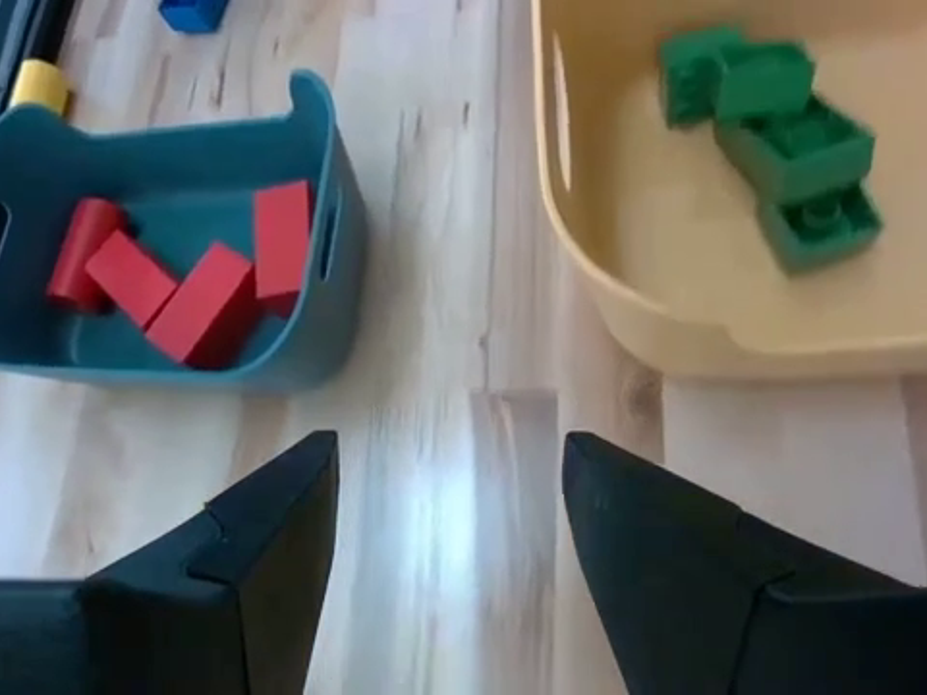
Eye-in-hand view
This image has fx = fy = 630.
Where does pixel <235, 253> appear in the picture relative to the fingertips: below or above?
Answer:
Above
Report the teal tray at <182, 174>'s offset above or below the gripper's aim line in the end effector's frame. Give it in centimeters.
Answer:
Up 3.0 cm
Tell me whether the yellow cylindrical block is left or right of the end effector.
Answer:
Left
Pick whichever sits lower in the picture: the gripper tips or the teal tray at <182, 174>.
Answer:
The gripper tips
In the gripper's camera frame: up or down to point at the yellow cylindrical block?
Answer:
Up
